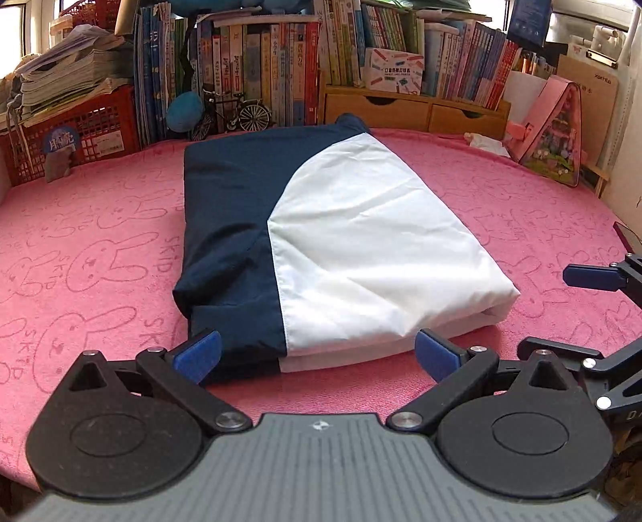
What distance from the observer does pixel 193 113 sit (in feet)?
1.504

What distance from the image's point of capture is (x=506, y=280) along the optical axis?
0.624 feet

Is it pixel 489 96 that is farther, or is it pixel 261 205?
pixel 489 96

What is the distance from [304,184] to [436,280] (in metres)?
0.132

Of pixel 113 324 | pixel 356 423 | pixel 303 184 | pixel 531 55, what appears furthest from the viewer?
pixel 531 55

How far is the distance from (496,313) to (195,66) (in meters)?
0.593

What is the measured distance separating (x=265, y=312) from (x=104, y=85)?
0.458 metres

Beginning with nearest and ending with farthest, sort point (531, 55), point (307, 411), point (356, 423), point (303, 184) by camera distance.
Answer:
point (356, 423), point (307, 411), point (303, 184), point (531, 55)

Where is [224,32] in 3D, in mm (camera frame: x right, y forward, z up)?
(-180, 423, 428)

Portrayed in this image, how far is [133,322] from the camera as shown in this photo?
19.3 cm

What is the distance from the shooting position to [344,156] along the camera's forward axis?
0.287m

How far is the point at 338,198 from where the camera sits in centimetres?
23.9

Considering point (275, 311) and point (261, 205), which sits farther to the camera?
point (261, 205)

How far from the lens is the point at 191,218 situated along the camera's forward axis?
0.224m

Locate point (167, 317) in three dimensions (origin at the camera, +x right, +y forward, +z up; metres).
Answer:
(-0.115, 0.202, -0.043)

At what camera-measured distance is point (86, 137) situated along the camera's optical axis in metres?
0.414

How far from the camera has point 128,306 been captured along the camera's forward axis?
0.204m

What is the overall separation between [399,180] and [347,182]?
0.053 m

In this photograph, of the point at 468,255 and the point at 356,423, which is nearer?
the point at 356,423

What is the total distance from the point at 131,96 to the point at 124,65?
0.076 meters

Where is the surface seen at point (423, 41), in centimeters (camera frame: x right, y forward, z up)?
(23.0, 50.7, 48.7)

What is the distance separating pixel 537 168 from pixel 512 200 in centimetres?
23.9

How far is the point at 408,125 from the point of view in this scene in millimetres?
585
